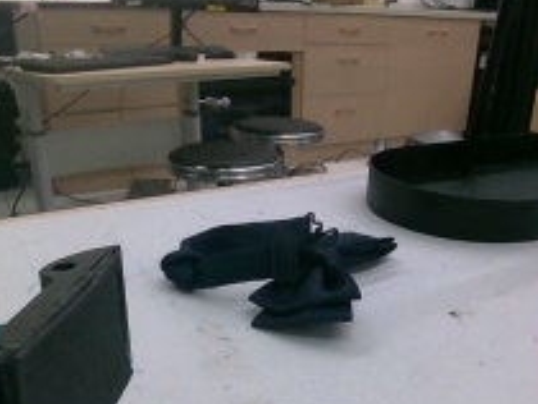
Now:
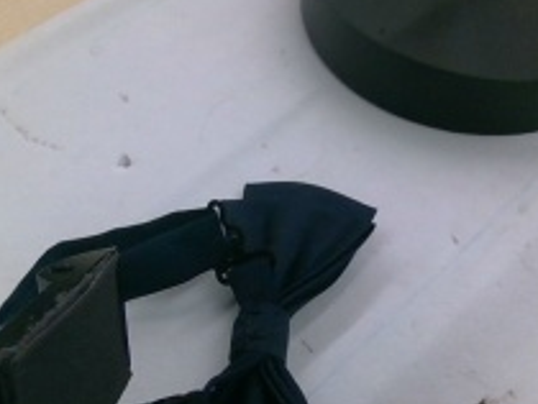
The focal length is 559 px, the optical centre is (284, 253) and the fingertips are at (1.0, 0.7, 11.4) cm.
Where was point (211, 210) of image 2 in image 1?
[307, 218]
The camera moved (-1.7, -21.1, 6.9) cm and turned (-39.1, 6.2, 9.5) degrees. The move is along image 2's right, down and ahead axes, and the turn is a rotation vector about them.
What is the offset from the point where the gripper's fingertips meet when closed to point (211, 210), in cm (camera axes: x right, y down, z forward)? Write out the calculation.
In image 1: (307, 218)
Lens distortion: small
Corrected for the turn = (307, 218) rotated by (39.1, -6.2, -9.5) degrees = (192, -260)
Parallax in y = -260 - 210 = -470 px
Pixels from centre = -260 - 253 = -513 px
Depth = (focal length · move down - pixels from centre · move ahead) / parallax = (559 · (-21.1) - (-513) · 6.9) / (-470) = (-11794.9 - (-3539.7)) / (-470) = -8255.2 / (-470) = 17.6 cm
Right of the camera = (x - centre x) · depth / focal length = (211 - 284) · 17.6 / 559 = -2.3 cm
Down from the camera = (y - centre y) · depth / focal length = (210 - 253) · 17.6 / 559 = -1.4 cm
Offset = (right, down, depth) - fingertips = (-2.3, -1.4, 17.6) - (1.0, 0.7, 11.4) = (-3.3, -2.1, 6.2) cm
Between the fingers? no
